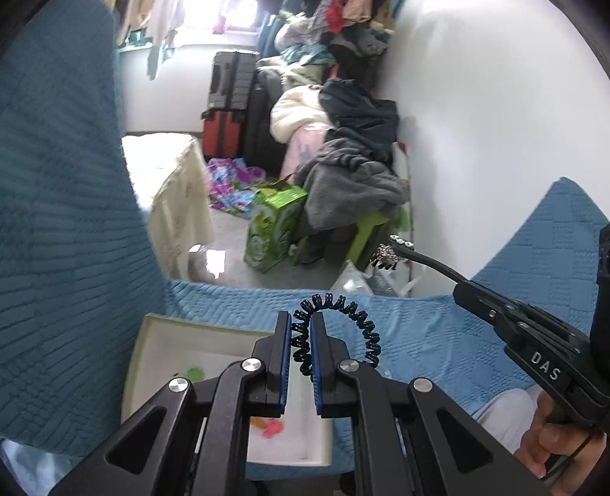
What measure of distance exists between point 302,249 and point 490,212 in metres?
0.751

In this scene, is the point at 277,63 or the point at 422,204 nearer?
the point at 422,204

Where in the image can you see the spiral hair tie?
(343, 329)

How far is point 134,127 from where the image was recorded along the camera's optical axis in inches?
65.65

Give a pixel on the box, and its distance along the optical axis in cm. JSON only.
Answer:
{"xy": [157, 345], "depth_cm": 29.1}

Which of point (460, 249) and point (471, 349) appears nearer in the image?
point (471, 349)

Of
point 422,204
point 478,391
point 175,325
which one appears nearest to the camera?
point 175,325

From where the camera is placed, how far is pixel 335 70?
1.104m

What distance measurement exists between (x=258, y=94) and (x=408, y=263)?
122.1cm

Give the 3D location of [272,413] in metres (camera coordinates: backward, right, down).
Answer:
(-0.063, -0.010, 0.053)

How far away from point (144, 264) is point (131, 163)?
0.315 metres

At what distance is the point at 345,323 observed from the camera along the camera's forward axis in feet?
1.497

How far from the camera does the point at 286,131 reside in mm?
1098

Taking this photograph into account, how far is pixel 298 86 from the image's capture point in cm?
111.2

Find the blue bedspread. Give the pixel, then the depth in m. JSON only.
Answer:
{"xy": [440, 329], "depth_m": 0.523}

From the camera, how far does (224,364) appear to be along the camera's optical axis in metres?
0.342

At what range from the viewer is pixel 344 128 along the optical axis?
0.864 m

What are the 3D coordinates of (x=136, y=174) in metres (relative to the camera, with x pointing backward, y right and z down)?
(-0.412, -0.368, -0.165)

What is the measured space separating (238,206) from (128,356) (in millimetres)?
1087

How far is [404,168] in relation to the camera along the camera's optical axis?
0.959 metres
